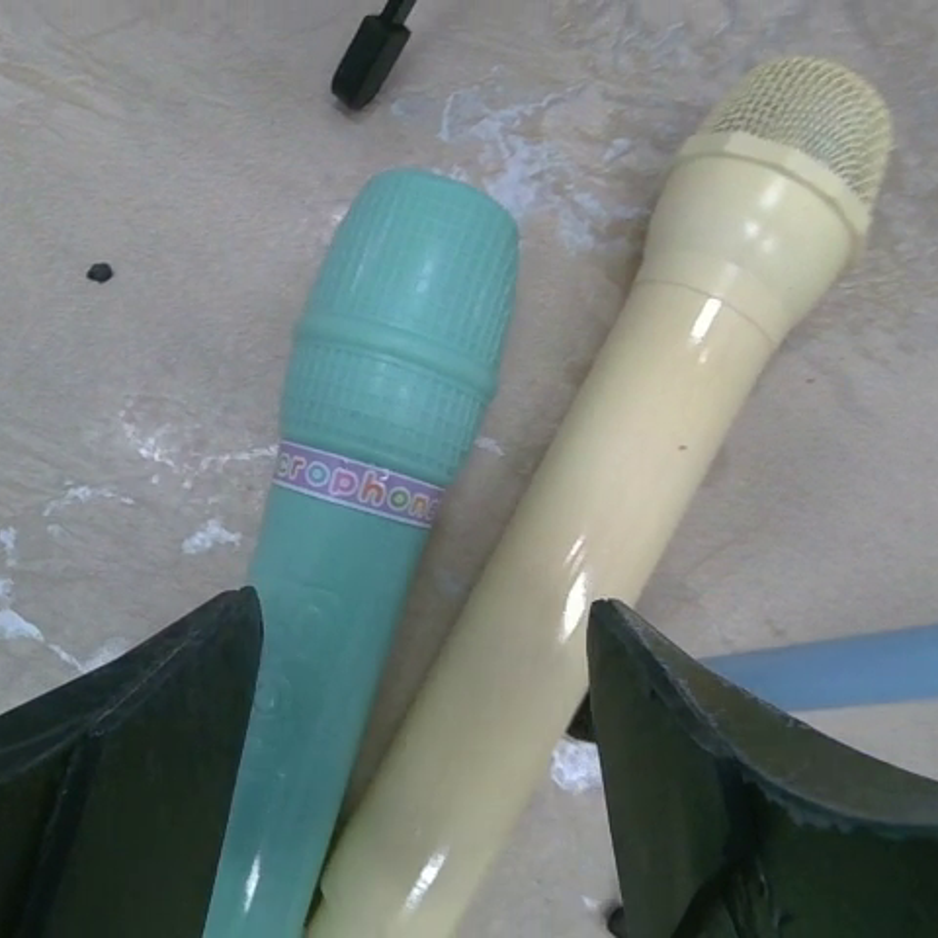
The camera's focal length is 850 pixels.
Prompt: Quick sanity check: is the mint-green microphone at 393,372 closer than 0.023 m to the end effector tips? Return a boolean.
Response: False

